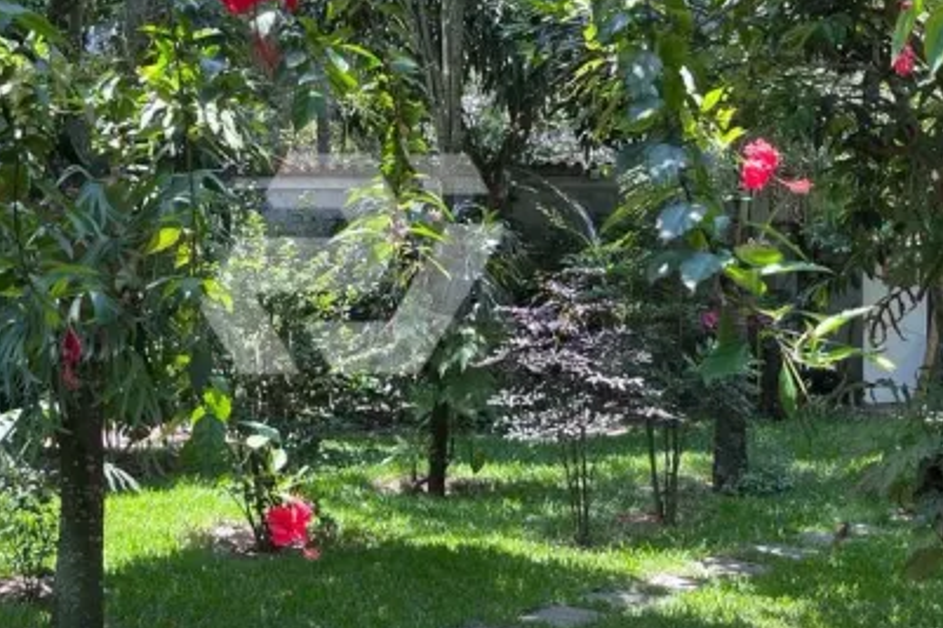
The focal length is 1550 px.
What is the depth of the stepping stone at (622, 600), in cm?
643.8
